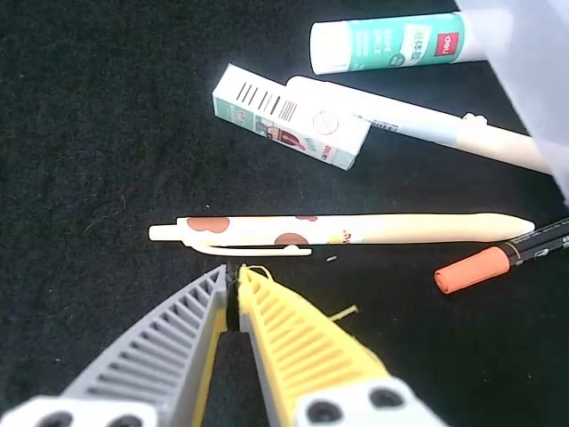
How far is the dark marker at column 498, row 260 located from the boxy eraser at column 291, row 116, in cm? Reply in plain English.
A string stretched from the dark marker to the boxy eraser would measure 9.8 cm.

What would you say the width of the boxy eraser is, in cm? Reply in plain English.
The boxy eraser has a width of 2.1 cm.

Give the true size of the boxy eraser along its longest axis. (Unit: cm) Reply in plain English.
The object referred to as the boxy eraser is roughly 6.3 cm long.

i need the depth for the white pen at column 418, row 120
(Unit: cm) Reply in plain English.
From the viewpoint of this photo, the white pen at column 418, row 120 is 16.9 cm away.

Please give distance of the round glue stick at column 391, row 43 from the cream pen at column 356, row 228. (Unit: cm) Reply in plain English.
The direct distance between the round glue stick and the cream pen at column 356, row 228 works out to 8.2 cm.

